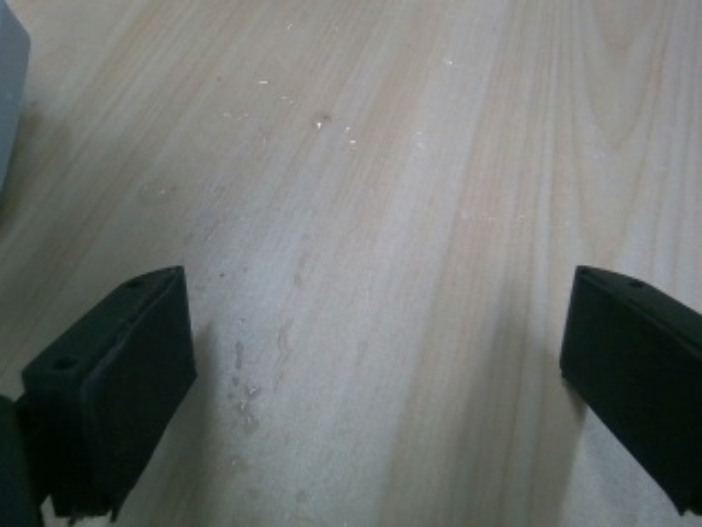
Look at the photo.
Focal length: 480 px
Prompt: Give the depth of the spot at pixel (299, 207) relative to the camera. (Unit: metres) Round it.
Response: approx. 0.12 m

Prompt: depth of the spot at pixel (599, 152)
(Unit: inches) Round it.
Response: approx. 5 in

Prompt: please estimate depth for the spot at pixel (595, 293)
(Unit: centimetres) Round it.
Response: approx. 8 cm

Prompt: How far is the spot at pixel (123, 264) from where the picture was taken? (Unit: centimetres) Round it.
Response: approx. 11 cm

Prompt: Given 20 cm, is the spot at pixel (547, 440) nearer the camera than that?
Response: yes

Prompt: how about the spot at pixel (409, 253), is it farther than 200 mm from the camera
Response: no

